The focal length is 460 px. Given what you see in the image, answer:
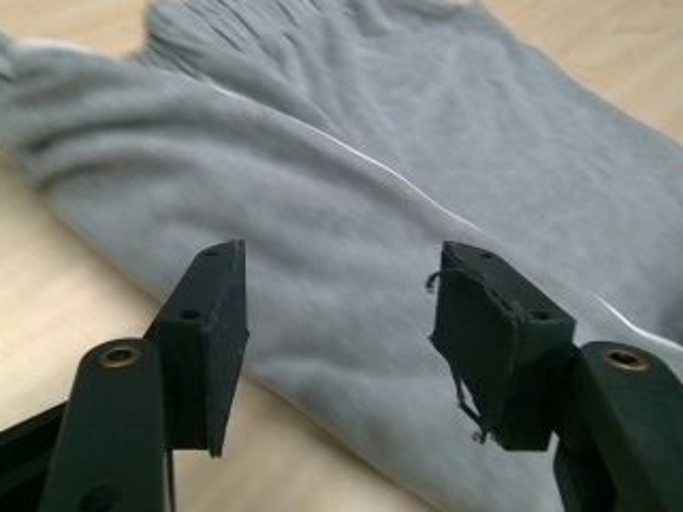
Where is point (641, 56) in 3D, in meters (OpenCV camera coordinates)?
(0.209, -0.140, 0.339)

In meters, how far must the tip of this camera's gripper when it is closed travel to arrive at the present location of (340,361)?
0.039

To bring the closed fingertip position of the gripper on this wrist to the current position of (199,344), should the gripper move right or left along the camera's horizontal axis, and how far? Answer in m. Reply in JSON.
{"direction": "left", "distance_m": 0.022}

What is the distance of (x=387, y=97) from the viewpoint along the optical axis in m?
0.241

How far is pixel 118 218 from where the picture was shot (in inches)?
5.51

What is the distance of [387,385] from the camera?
145 mm

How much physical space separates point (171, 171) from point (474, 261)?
9.7cm

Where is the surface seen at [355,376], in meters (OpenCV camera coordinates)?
(0.004, 0.037, 0.144)

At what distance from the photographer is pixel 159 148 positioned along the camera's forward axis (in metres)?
0.140

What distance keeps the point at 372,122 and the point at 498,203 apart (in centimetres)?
7.3

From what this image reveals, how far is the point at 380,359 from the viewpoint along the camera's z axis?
147 mm

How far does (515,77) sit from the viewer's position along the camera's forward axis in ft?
0.914

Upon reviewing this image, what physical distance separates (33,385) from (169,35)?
0.505 ft

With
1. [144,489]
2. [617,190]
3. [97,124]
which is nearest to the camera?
[144,489]

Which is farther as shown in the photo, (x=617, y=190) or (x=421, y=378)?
(x=617, y=190)

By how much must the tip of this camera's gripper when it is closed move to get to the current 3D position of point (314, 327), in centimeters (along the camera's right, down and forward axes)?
(-0.9, 1.5, 2.9)

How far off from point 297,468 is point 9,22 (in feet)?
0.793

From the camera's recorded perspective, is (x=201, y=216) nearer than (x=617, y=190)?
Yes

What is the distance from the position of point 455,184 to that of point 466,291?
14.0 centimetres

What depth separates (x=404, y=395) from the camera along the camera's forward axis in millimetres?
145

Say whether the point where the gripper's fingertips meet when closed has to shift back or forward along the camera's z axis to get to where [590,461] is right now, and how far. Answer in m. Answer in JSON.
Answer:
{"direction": "back", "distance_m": 0.045}

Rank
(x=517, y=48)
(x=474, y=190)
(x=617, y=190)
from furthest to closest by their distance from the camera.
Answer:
(x=517, y=48)
(x=617, y=190)
(x=474, y=190)

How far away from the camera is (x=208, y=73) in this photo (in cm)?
19.5

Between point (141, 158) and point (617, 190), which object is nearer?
point (141, 158)

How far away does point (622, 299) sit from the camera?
0.716ft

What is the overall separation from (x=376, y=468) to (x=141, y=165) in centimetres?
12.2

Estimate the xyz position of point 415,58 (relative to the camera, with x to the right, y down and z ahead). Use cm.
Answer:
(4.0, -10.9, 25.9)
